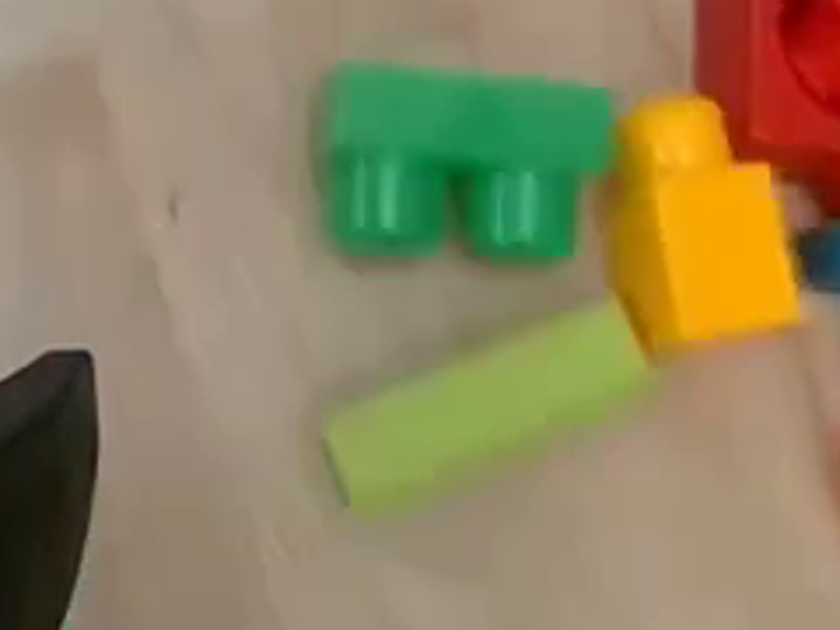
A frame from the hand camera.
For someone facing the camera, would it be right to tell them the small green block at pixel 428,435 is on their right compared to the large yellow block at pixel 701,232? yes
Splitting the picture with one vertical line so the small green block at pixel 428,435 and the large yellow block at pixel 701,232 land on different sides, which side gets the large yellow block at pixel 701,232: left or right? right
